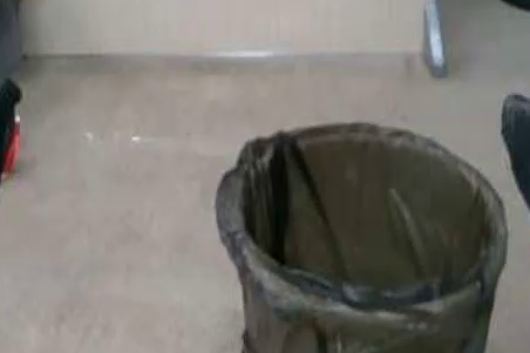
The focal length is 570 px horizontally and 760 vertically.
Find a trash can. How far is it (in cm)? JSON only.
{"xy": [364, 236], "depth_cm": 65.7}
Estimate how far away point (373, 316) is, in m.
0.409
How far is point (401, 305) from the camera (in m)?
0.408
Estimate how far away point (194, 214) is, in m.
1.043
